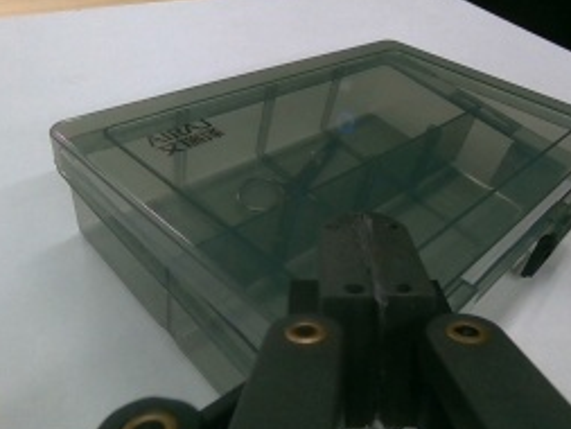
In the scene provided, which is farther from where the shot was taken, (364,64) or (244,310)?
(364,64)

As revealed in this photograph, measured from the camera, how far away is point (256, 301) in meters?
0.123

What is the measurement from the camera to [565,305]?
0.705ft

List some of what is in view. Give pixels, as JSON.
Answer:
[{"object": "box", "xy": [317, 168]}]

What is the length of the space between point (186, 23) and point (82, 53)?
0.085 meters

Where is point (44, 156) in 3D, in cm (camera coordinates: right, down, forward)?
(-10.8, -2.6, 22.6)

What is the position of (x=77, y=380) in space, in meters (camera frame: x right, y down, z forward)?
(-0.064, 0.052, 0.154)

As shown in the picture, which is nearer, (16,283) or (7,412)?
(7,412)

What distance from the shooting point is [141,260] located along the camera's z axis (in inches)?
5.90

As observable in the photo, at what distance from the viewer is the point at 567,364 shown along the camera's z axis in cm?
19.1

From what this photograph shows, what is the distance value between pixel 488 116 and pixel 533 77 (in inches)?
8.01

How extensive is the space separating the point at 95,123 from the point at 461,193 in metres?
0.179

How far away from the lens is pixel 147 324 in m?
0.172

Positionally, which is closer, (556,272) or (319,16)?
(556,272)

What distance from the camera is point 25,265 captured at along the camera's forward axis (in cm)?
18.1

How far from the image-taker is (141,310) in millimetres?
176

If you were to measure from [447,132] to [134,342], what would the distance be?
6.80 inches

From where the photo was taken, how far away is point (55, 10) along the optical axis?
384 mm
